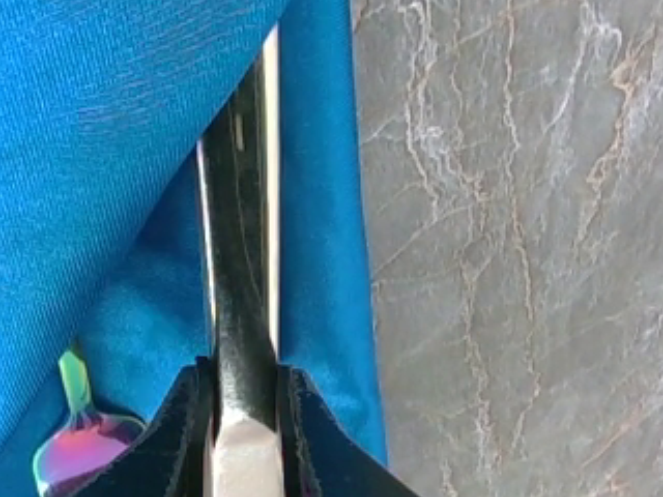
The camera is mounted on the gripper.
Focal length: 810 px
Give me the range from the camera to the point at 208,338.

13.7 centimeters

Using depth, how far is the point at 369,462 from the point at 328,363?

5.7 centimeters

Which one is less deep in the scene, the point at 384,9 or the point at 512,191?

the point at 384,9

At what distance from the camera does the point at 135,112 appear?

11.2 centimeters

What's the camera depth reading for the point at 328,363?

15.7 centimeters

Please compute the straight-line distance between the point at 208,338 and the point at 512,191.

7.9 centimeters

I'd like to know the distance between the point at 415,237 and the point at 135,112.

8.0 centimeters

